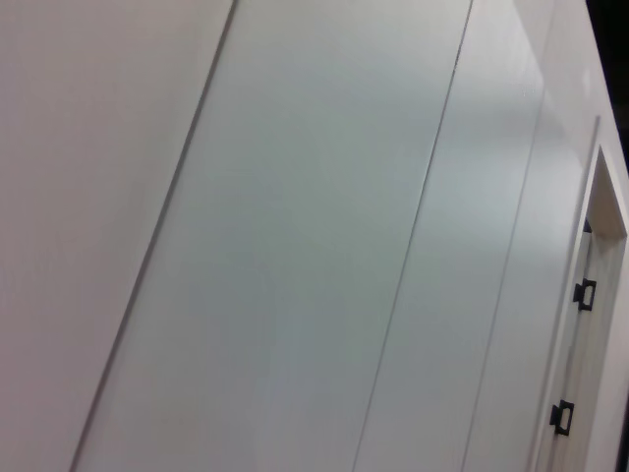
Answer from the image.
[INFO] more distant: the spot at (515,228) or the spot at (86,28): The spot at (515,228).
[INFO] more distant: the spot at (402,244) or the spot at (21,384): The spot at (402,244).
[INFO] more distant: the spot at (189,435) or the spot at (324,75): The spot at (324,75).
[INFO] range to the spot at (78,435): 40 centimeters.
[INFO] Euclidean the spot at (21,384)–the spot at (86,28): 23 centimeters.
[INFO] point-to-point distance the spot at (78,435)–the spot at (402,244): 46 centimeters.
